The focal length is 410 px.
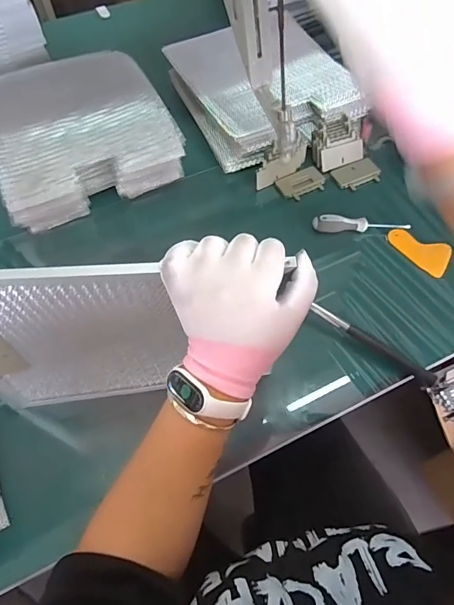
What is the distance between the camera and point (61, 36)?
110.4 centimetres

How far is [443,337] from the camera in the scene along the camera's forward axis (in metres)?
0.901

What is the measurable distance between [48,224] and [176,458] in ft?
1.666

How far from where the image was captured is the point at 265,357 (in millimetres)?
334

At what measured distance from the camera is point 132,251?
805 mm

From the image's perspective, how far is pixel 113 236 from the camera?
782 mm

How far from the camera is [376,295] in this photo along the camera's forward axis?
1.016 meters

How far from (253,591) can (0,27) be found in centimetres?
99.1

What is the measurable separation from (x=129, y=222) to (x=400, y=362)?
1.735ft

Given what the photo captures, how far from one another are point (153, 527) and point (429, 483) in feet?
3.033

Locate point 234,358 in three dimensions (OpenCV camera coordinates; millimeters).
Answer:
(6, 44, 327)

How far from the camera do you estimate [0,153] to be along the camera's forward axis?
0.634 meters

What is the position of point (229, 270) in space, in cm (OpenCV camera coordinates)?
(0.2, -2.4, 30.8)

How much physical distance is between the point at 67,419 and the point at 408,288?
743 mm

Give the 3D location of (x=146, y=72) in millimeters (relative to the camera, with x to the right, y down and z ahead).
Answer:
(-222, -637, 1144)

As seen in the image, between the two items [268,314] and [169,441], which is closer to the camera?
[268,314]

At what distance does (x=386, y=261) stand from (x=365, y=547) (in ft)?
2.412

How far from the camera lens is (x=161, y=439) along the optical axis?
35.4 centimetres

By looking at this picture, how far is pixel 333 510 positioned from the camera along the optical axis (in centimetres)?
69.6

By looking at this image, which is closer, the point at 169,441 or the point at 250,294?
the point at 250,294

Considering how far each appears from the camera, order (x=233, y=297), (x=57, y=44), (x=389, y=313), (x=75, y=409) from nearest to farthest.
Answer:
(x=233, y=297)
(x=75, y=409)
(x=389, y=313)
(x=57, y=44)

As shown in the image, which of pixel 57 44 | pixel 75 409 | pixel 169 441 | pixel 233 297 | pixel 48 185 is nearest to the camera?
pixel 233 297
